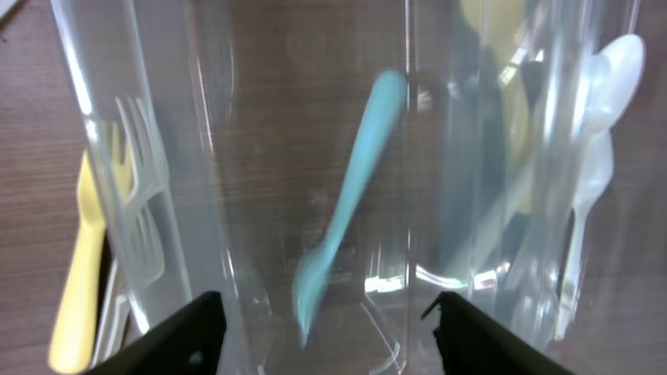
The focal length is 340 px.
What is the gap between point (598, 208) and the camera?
0.236 m

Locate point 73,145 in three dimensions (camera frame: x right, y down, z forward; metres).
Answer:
(-0.136, -0.023, 0.176)

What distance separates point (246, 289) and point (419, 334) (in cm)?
12.7

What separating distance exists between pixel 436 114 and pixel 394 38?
50mm

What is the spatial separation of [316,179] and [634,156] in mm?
219

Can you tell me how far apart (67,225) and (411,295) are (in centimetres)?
21.3

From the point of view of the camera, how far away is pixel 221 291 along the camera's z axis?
0.690 feet

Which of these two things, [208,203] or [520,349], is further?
[208,203]

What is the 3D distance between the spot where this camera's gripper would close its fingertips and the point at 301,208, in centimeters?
11.2

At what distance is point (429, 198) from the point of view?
0.214 m

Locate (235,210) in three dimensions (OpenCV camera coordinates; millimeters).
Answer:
(-58, 13, 198)

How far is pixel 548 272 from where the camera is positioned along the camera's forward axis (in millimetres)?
233

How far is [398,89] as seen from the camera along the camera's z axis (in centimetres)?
19.4

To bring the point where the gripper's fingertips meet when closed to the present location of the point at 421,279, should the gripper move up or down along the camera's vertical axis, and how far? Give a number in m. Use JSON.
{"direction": "down", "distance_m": 0.028}

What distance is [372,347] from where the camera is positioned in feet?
0.781

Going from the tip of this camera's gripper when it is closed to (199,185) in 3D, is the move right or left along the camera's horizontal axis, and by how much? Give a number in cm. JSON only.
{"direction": "left", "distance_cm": 7.5}

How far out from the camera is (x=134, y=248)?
0.193 meters

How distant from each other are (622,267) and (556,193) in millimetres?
101

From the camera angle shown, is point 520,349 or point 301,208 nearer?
point 520,349

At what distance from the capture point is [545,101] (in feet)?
0.673

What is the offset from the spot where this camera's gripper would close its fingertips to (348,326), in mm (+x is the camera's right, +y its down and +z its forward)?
(11, 61, 135)

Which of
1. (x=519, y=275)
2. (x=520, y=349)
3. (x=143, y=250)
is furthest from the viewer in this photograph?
(x=519, y=275)

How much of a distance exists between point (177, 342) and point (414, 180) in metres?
0.167

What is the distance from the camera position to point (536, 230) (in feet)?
0.741

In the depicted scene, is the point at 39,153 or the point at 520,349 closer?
the point at 520,349

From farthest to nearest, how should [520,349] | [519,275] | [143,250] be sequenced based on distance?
[519,275] > [143,250] > [520,349]

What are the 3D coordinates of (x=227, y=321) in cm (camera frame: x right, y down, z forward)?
(-6.8, 8.5, 21.6)
